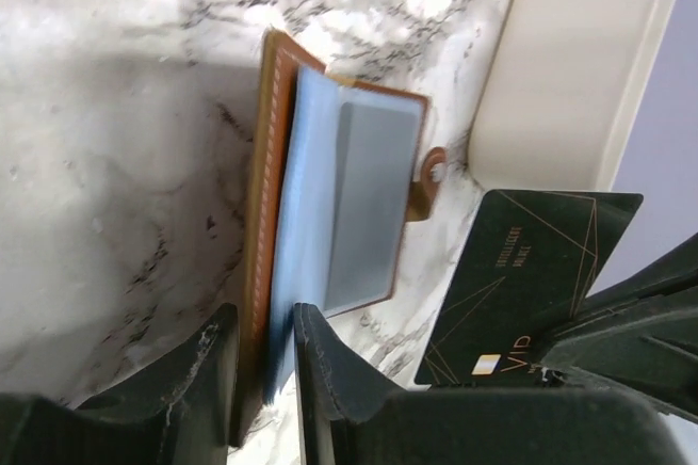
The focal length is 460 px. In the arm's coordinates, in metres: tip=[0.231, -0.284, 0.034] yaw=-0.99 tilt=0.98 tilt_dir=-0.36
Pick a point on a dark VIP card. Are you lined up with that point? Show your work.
Dark VIP card: at (545, 234)
Where the gripper would land if lowered straight down: (220, 293)
Error right in the image ≈ 0.057 m
Error up in the image ≈ 0.026 m
Image right, in the arm's axes = (cos(yaw), sin(yaw)) = (cos(-0.99), sin(-0.99)) = (0.549, -0.836)
Image up, in the arm's axes = (-sin(yaw), cos(yaw)) = (0.836, 0.549)
Move = error right × image right + error up × image up = 0.057 × (0.549, -0.836) + 0.026 × (0.836, 0.549) = (0.053, -0.033) m
Target = tip + move = (0.231, -0.284) + (0.053, -0.033) = (0.284, -0.317) m
Distance to move = √(0.053² + (-0.033)²) = 0.062 m
Lined up (within 0.02 m)? 0.062 ≥ 0.02, so no
